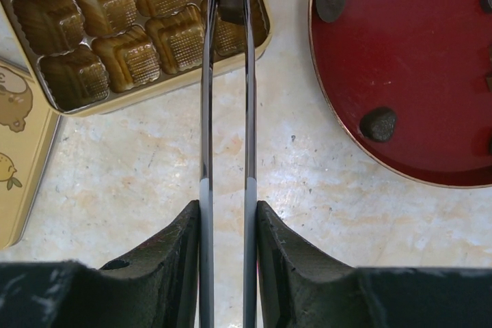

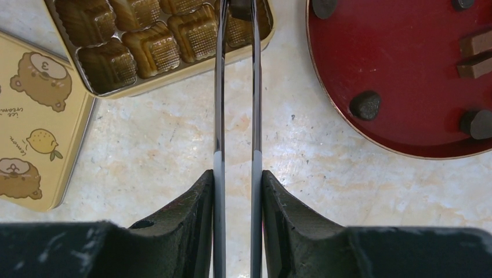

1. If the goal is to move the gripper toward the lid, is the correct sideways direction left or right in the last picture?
left
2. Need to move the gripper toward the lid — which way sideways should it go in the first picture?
left
